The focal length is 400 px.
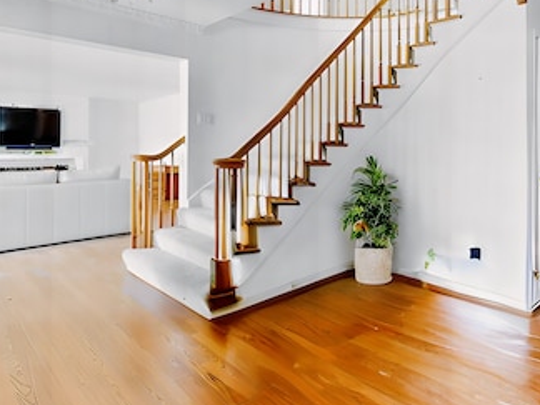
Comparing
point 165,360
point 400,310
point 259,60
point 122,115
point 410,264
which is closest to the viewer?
point 165,360

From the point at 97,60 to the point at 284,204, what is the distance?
376cm

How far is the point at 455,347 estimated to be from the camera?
257 cm

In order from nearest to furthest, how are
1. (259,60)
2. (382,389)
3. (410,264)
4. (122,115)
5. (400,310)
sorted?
1. (382,389)
2. (400,310)
3. (410,264)
4. (259,60)
5. (122,115)

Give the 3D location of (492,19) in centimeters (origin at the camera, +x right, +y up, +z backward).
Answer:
(184, 150, -287)

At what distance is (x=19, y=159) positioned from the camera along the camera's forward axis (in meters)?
9.00

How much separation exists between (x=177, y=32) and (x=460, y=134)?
10.6 feet

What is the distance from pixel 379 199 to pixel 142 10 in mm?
3056

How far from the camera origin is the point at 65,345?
289cm

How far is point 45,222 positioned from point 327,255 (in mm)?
3602

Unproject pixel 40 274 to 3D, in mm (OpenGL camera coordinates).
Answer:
(-2169, -639, -4333)

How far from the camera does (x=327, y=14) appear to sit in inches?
216

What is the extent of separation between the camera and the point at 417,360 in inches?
96.7

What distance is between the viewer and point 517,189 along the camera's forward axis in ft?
9.50

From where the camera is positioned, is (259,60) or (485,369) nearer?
(485,369)

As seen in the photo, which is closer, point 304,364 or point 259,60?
point 304,364

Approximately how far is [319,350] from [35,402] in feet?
4.94

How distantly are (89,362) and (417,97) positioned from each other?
326 cm

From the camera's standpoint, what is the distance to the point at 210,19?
4.23 metres

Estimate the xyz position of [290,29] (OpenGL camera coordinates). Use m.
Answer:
(0.32, 2.43, -5.24)

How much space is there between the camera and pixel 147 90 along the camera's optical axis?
822 cm

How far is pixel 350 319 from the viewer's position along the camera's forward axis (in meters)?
3.10

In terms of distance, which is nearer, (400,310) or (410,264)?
(400,310)
